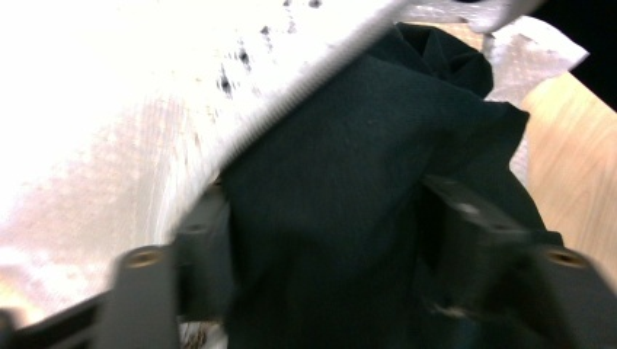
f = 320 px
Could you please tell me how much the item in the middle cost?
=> I can't tell its price.
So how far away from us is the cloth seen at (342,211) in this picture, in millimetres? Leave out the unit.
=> 89
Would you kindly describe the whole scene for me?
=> A dark, crumpled piece of fabric lies between the blurry dark fingers of a gripper. Shiny, crinkled clear or whitish plastic with some dark printed marks is to its left, and a light wood-like surface shows at the right.
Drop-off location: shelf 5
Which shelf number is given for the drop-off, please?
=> The drop-off is at shelf 5.
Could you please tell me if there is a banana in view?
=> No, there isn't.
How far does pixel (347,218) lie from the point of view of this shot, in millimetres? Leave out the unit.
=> 88
